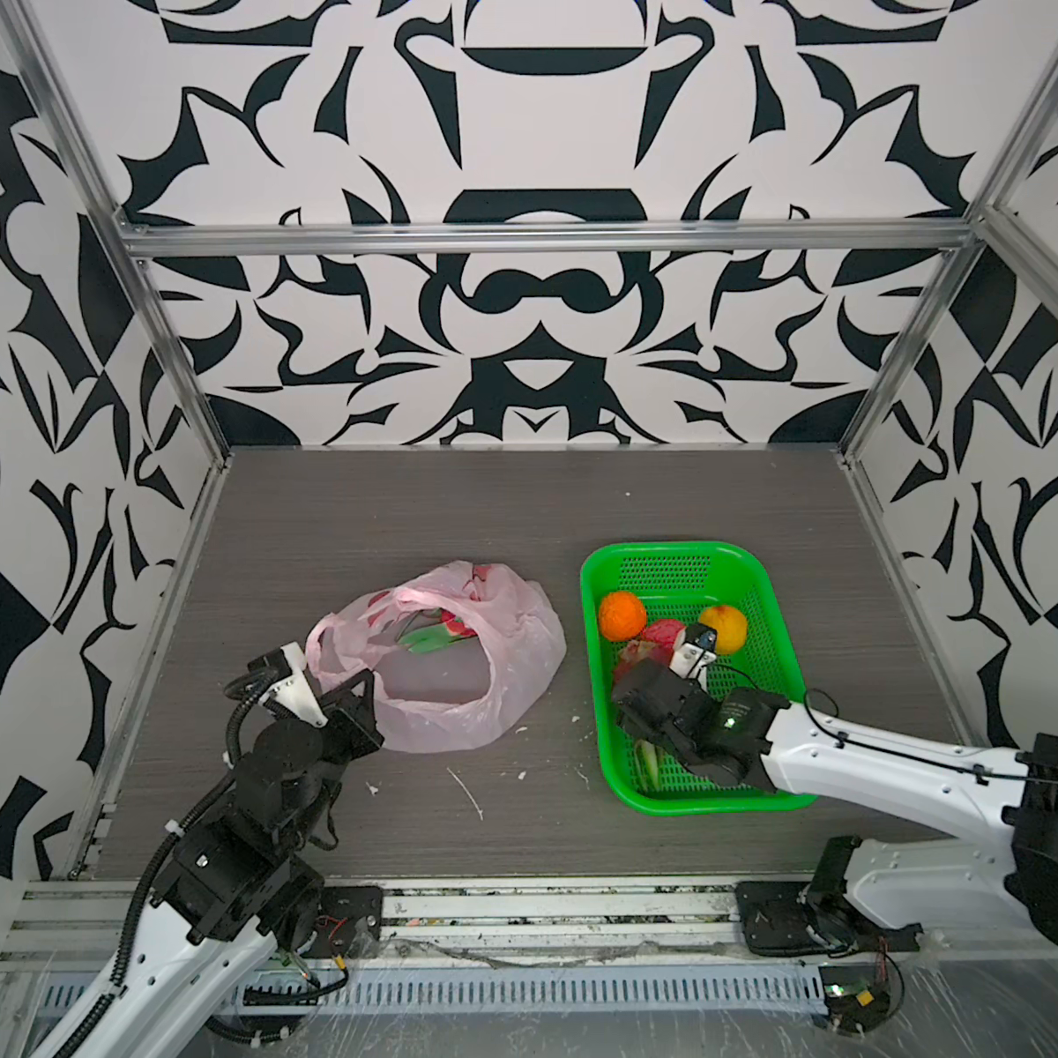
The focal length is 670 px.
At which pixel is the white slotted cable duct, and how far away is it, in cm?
(712, 987), 71.6 cm
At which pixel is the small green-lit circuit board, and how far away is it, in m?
(859, 999), 0.712 m
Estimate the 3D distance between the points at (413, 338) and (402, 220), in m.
0.205
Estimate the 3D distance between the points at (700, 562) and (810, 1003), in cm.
53.4
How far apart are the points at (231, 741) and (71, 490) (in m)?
0.532
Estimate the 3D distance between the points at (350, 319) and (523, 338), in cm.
28.5
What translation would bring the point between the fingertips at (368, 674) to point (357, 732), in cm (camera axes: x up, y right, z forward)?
-3.5, 0.9, -10.1
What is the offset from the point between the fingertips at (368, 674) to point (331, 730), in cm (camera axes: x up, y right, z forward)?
-3.2, -1.5, -10.4
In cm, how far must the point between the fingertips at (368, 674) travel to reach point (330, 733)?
11.5
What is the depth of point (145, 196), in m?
0.926
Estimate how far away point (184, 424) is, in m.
1.198
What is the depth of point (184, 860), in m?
0.553
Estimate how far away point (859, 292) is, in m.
1.048
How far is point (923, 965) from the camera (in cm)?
71.6
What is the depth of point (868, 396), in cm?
119.7
